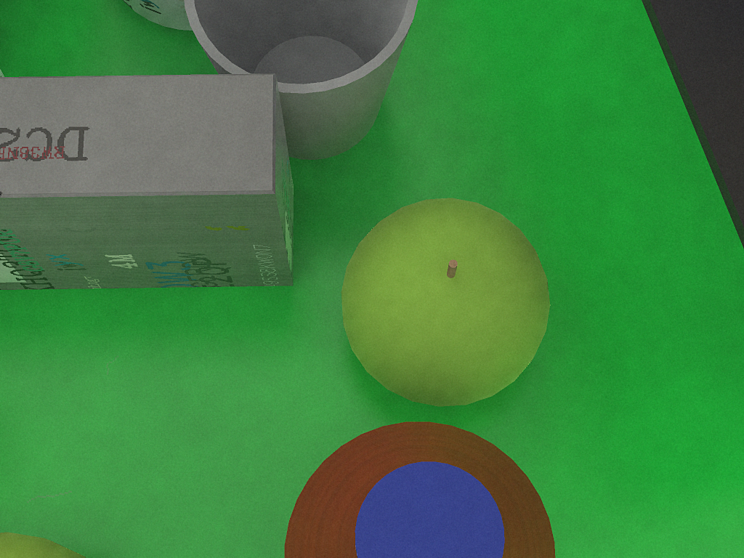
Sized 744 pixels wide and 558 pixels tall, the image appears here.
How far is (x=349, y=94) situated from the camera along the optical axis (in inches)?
15.07

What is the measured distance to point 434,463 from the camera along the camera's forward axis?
25.7cm

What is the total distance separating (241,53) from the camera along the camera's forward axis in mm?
437

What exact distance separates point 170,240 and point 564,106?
157 mm

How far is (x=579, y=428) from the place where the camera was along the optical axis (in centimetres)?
42.1

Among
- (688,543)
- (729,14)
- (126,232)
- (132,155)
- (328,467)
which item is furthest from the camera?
(729,14)

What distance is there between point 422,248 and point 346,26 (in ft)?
0.359

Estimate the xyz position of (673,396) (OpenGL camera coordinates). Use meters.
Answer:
(0.101, -0.039, -0.424)

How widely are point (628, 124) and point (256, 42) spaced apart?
136mm

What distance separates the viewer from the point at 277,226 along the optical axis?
0.375 metres

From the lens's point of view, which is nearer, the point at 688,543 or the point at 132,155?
the point at 132,155

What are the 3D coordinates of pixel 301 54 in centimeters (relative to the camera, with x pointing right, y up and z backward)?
(-2.6, 8.1, -45.6)

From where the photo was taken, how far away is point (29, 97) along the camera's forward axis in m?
0.356

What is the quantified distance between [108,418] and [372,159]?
0.128 meters

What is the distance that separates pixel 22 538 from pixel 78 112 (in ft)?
0.402

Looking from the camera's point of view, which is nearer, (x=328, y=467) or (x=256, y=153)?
(x=328, y=467)

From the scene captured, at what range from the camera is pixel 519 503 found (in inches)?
11.47

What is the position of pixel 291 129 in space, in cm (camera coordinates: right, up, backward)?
(-2.6, 4.9, -41.1)

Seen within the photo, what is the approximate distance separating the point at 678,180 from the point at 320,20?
13.9cm

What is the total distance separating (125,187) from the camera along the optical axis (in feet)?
1.143

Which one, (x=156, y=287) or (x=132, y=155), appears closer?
(x=132, y=155)

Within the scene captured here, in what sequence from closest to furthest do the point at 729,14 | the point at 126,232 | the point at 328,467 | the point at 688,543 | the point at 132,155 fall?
the point at 328,467 < the point at 132,155 < the point at 126,232 < the point at 688,543 < the point at 729,14

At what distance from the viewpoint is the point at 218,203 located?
35.5 centimetres
